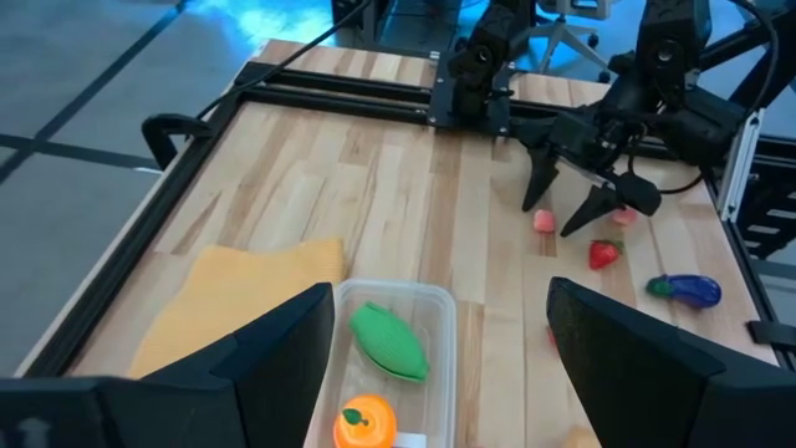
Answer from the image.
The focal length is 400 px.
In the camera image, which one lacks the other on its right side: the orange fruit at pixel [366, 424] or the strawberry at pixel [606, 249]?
the strawberry
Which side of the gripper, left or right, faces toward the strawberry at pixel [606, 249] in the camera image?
right
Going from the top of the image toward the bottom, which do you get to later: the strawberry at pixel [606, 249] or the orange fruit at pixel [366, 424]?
the orange fruit
